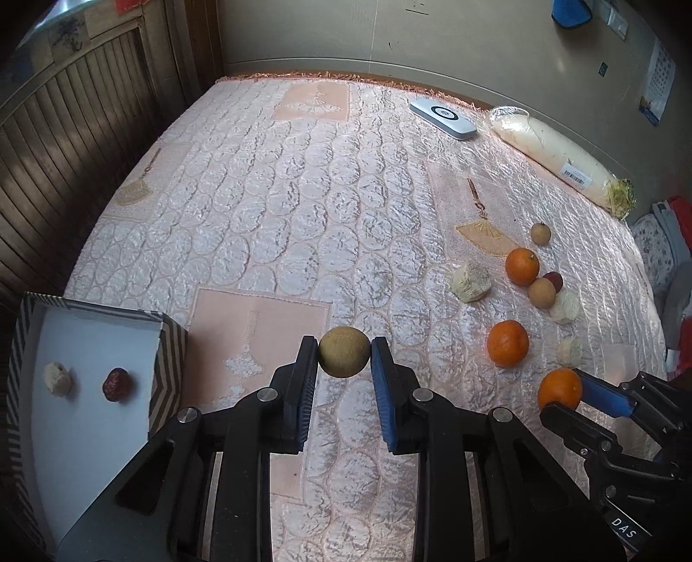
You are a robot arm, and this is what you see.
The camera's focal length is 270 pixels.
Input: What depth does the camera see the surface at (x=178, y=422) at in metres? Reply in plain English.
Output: The depth of the surface at (x=178, y=422) is 0.060m.
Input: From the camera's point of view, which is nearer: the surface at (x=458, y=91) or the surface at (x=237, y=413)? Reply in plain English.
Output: When the surface at (x=458, y=91) and the surface at (x=237, y=413) are compared by distance to the camera, the closer is the surface at (x=237, y=413).
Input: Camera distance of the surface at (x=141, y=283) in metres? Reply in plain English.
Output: The distance between the lens and the surface at (x=141, y=283) is 0.178m.
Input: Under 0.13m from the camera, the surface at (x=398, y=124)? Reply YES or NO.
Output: NO.
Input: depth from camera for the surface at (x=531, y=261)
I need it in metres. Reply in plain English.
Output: From the viewpoint of this photo, the surface at (x=531, y=261) is 0.183m away.
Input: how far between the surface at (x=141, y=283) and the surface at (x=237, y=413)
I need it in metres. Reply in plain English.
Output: The real-world distance between the surface at (x=141, y=283) and the surface at (x=237, y=413) is approximately 0.179m.
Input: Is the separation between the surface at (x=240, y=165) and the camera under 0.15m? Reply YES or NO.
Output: NO.
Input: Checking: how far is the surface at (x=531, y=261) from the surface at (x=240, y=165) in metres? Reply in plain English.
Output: The segment joining the surface at (x=531, y=261) and the surface at (x=240, y=165) has a length of 0.292m.
